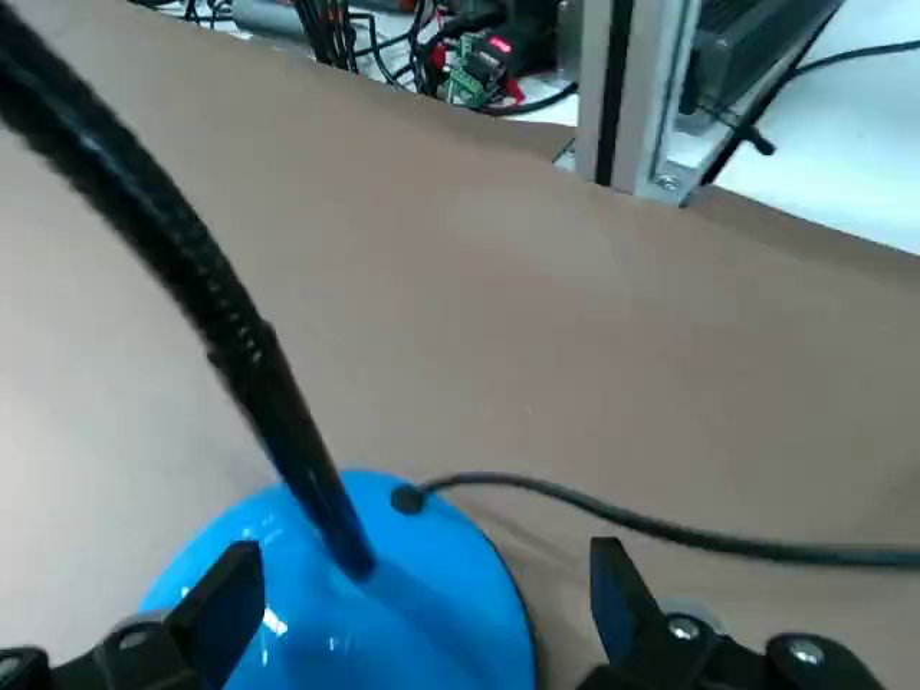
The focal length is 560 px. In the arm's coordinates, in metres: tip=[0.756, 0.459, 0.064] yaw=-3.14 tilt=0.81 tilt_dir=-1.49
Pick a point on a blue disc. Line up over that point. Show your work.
Blue disc: at (436, 618)
Going straight down, the gripper lands at: (440, 566)
Offset right in the image ≈ -0.001 m
Offset up in the image ≈ -0.015 m
Image right, in the arm's axes = (cos(yaw), sin(yaw)) = (cos(-3.14), sin(-3.14)) = (-1.000, -0.002)
Image up, in the arm's axes = (-sin(yaw), cos(yaw)) = (0.002, -1.000)
Move = offset right × image right + offset up × image up = -0.001 × (-1.000, -0.002) + (-0.015) × (0.002, -1.000) = (0.001, 0.015) m
Goal = tip + move = (0.756, 0.459) + (0.001, 0.015) = (0.757, 0.474) m
Length of the move = √(0.001² + 0.015²) = 0.015 m
Already lined up (within 0.02 m)? 0.015 < 0.02, so yes
